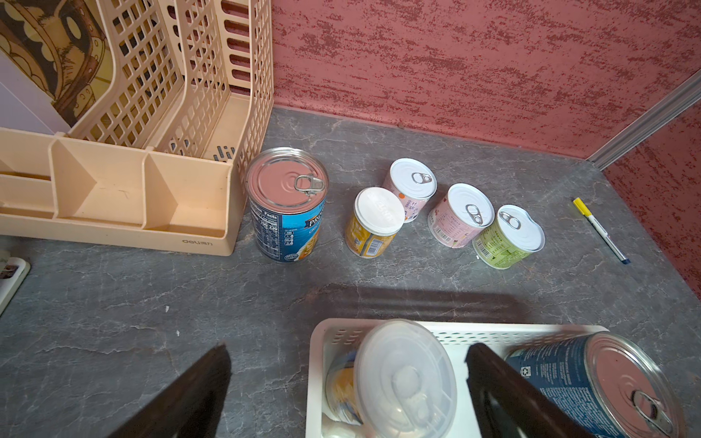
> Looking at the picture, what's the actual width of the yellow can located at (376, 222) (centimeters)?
Somewhere near 6.0 centimeters.
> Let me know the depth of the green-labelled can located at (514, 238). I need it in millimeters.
Depth: 353 millimeters.
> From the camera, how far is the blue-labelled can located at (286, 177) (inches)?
Somewhere near 10.3 inches.
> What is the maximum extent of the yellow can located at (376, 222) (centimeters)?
It's 9.3 centimeters long.
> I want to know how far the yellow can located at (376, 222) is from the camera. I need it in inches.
The depth is 11.8 inches.
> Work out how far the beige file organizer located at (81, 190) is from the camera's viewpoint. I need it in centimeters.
Estimated at 27.2 centimeters.
